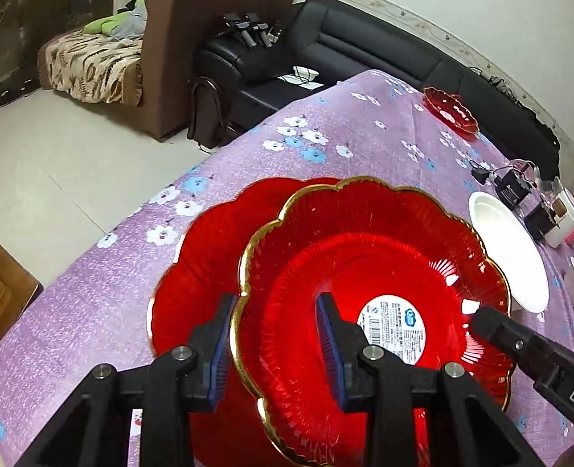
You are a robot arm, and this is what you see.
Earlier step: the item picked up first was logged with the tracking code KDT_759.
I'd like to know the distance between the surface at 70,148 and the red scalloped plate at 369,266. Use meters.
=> 1.643 m
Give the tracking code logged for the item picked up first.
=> The tracking code was KDT_759.
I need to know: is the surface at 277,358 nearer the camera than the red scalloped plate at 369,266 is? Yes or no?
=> yes
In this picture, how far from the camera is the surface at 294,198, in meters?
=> 0.135 m
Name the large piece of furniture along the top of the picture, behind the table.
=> A black sofa
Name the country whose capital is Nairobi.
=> Nairobi is the capital of Kenya.
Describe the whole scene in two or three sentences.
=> Red scalloped dishes with gold edges and a white dish sit on a table covered with a purple floral cloth. Black gripper parts reach in from the bottom and right of the view. Behind the table are a black sofa and a pale tiled floor.
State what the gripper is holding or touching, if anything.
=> The gripper's black fingers are on either side of the gold-edged rim of a red scalloped dish.
